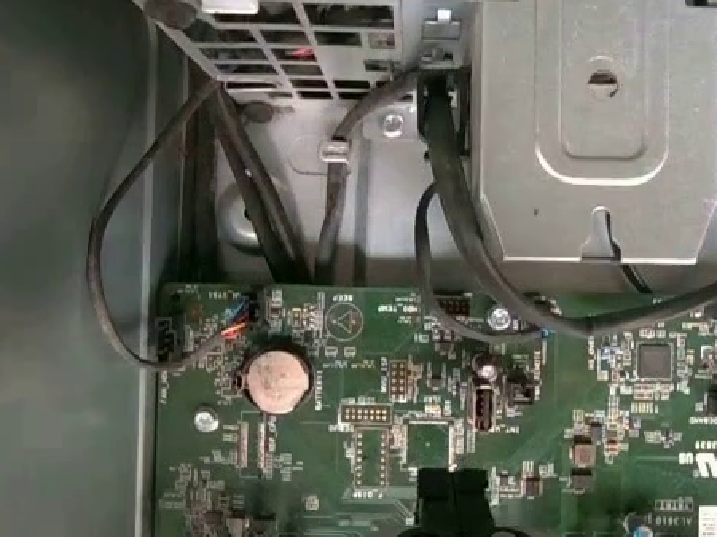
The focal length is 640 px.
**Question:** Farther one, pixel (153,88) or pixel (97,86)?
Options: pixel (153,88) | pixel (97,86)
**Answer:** pixel (153,88)

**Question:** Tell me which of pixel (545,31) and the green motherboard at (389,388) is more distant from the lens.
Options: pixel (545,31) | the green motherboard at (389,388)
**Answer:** the green motherboard at (389,388)

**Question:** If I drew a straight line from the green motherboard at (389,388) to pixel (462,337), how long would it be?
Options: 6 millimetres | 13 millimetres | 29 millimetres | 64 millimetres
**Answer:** 29 millimetres

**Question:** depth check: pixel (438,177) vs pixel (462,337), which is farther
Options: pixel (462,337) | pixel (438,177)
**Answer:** pixel (462,337)

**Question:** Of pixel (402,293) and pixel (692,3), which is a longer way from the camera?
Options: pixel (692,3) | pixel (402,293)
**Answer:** pixel (402,293)

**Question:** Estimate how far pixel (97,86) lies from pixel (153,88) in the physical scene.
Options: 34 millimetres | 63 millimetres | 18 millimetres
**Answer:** 34 millimetres

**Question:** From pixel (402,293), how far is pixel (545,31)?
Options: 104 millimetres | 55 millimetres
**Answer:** 104 millimetres

